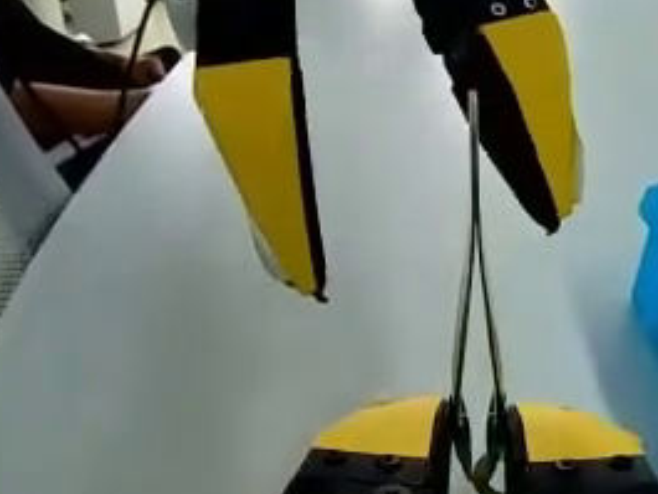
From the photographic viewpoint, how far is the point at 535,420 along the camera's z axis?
96mm

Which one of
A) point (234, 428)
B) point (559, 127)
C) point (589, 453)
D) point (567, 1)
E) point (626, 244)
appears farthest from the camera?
point (567, 1)

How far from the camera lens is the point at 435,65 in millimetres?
394

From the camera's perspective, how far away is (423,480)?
0.258ft

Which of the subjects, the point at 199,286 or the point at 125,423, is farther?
the point at 199,286

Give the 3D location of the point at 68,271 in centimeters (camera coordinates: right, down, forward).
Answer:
(-14.0, 1.8, 25.4)

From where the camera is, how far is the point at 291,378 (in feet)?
0.635

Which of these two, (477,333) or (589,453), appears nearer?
(589,453)

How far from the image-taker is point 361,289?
0.223 m

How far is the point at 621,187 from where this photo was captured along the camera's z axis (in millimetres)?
247

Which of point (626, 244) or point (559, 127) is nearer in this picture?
point (559, 127)

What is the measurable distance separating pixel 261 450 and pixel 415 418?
0.292ft

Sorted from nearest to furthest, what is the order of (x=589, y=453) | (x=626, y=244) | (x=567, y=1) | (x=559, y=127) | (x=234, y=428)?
1. (x=589, y=453)
2. (x=559, y=127)
3. (x=234, y=428)
4. (x=626, y=244)
5. (x=567, y=1)

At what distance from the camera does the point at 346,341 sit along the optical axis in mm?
204

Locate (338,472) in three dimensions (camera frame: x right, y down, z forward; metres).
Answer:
(0.000, 0.038, 0.083)

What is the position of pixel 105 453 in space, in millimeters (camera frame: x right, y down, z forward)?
(-88, 78, 175)

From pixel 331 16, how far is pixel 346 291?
0.397 m

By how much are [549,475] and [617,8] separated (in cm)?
59.5

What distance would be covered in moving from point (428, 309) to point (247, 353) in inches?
2.95

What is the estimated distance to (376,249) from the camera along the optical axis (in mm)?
241

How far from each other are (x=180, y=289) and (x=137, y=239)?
5.1 cm

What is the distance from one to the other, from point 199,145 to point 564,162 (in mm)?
276

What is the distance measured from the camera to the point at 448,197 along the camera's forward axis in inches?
10.32
